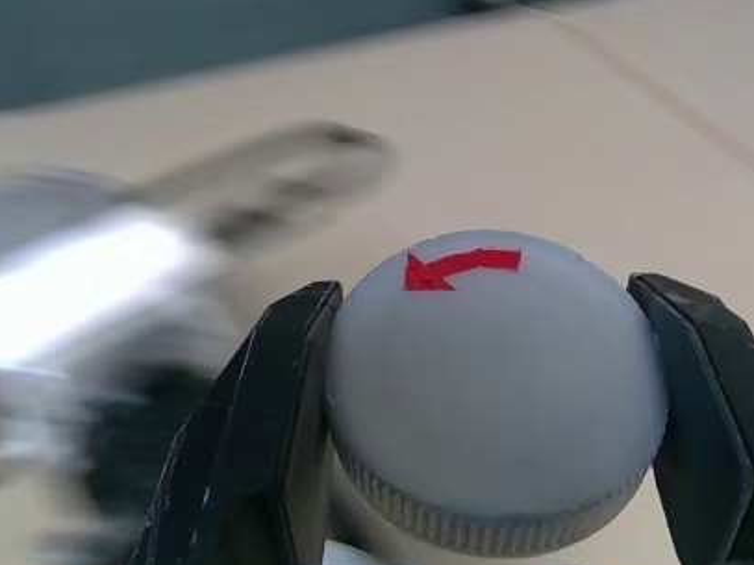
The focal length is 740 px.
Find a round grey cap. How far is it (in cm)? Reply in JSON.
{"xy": [497, 384], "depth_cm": 10.6}
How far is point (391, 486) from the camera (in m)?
0.10
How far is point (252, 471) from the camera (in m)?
0.08
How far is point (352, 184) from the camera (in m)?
0.58
